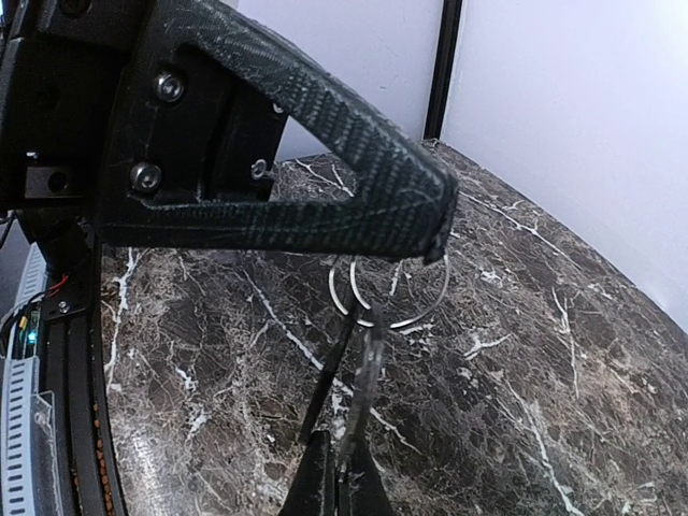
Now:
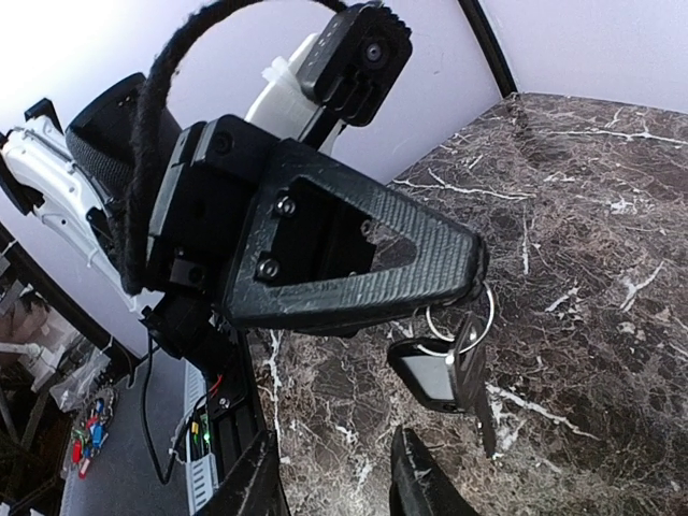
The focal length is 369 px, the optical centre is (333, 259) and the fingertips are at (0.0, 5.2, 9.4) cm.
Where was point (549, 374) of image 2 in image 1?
[389, 386]
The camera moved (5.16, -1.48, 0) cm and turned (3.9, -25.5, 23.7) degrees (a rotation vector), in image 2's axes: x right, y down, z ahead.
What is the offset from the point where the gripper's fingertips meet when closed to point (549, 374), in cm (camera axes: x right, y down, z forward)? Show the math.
In image 1: (389, 386)
Lens distortion: too large to triangulate
Estimated depth: about 25.2 cm
Right of the camera: about 17.4 cm
Down from the camera: about 9.3 cm
From the fingertips = (right, down, depth) - fingertips = (17.4, 9.3, 25.2) - (0.0, 5.2, 9.4) = (17.4, 4.1, 15.8) cm
Between the fingers? no
